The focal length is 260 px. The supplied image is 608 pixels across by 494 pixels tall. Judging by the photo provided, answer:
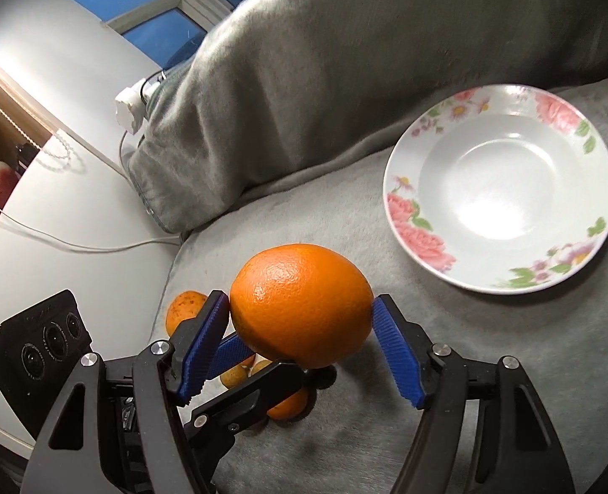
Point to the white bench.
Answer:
(64, 166)

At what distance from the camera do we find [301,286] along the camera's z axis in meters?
0.10

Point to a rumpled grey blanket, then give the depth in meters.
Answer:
(338,69), 0.185 meters

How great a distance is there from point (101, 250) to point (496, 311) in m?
0.54

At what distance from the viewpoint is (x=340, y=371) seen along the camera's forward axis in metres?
0.17

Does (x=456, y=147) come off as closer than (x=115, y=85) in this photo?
Yes

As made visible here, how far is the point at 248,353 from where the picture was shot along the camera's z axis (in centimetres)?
14.7

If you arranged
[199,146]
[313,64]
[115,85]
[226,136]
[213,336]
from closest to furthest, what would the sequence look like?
[213,336], [313,64], [226,136], [199,146], [115,85]

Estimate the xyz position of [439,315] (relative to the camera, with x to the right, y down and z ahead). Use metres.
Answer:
(0.083, 0.043, 0.141)

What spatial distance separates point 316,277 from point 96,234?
46.6 centimetres

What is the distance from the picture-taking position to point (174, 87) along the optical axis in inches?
9.48

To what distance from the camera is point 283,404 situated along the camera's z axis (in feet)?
0.50

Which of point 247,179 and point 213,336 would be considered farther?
point 247,179

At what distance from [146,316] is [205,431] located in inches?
17.07

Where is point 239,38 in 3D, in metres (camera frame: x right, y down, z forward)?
(-0.059, -0.190, 0.177)

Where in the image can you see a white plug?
(130, 107)

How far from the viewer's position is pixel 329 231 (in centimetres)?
24.3

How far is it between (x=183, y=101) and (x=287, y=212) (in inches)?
7.21

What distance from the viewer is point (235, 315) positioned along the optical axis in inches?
4.43

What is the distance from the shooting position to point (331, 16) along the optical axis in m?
0.14
